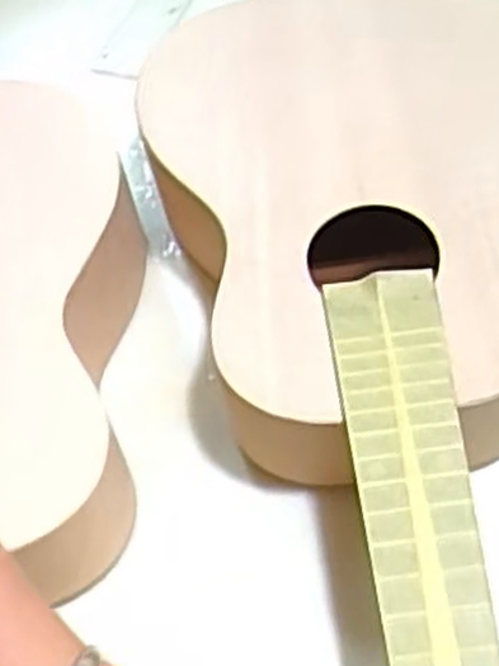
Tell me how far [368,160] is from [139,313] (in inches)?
5.65

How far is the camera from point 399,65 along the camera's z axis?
49.4 centimetres

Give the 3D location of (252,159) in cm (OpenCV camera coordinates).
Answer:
(0.2, -8.0, 46.9)

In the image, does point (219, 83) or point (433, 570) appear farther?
point (219, 83)

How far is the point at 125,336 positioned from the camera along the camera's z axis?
507 mm

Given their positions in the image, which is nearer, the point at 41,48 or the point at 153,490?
the point at 153,490

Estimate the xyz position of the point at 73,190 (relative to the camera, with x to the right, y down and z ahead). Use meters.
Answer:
(-0.080, -0.064, 0.461)

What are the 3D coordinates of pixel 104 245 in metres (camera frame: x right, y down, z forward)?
(-0.066, -0.040, 0.465)

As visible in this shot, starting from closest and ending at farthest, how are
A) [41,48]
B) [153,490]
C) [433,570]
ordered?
1. [433,570]
2. [153,490]
3. [41,48]

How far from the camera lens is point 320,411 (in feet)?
1.286

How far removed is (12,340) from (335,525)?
0.162 metres

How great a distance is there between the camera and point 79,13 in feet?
2.151

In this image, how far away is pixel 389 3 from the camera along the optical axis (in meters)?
0.516

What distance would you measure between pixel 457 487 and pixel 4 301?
0.689ft

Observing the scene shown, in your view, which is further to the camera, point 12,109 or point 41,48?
point 41,48

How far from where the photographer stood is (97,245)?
0.455 meters

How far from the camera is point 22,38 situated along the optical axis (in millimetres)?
643

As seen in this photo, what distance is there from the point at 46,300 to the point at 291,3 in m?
0.213

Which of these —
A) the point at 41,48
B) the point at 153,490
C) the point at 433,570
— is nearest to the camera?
the point at 433,570

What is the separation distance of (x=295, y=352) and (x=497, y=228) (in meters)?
0.108

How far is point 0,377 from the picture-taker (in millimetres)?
423

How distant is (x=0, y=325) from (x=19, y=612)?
159mm

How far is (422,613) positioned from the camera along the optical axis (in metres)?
0.345
